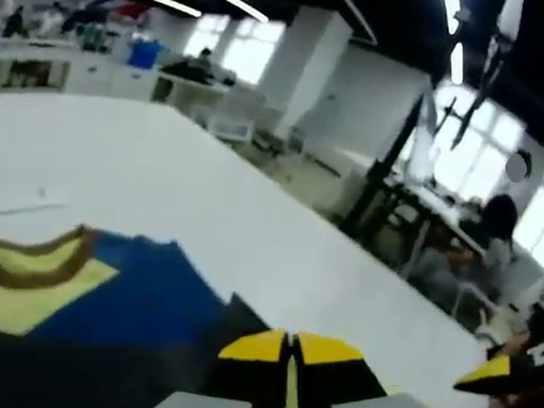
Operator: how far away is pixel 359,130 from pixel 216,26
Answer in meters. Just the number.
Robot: 4.12
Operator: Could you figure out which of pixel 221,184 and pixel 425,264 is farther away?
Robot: pixel 425,264
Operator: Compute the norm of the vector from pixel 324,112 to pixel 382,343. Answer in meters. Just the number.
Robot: 4.90
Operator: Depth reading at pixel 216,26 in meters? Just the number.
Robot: 5.17
